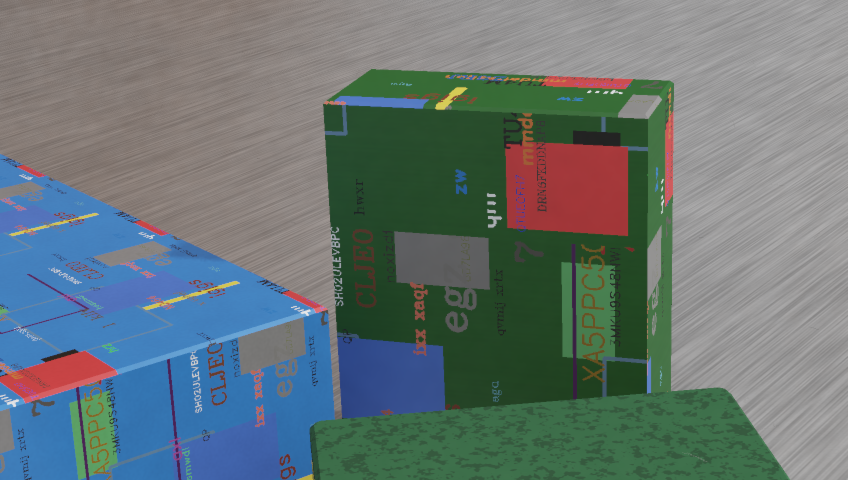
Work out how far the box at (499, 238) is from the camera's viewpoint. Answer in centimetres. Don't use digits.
thirty-eight centimetres

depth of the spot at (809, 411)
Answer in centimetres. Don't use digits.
forty-three centimetres

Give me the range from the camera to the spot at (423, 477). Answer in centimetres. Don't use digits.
thirty-two centimetres

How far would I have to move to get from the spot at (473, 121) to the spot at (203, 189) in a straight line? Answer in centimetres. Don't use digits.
twenty-eight centimetres

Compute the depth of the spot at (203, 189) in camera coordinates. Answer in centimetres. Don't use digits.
sixty-three centimetres

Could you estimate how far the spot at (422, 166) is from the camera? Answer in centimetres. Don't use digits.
thirty-eight centimetres

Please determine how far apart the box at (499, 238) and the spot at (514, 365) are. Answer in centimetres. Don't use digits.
three centimetres

